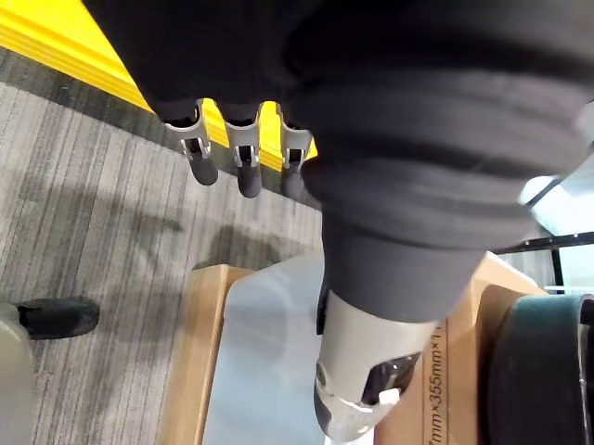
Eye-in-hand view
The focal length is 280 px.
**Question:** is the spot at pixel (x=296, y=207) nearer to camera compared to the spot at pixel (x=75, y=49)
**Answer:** no

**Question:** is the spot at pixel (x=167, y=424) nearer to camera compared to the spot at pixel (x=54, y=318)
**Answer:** no

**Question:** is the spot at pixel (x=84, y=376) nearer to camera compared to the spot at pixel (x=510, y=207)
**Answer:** no

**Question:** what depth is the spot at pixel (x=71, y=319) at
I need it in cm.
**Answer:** 43.7

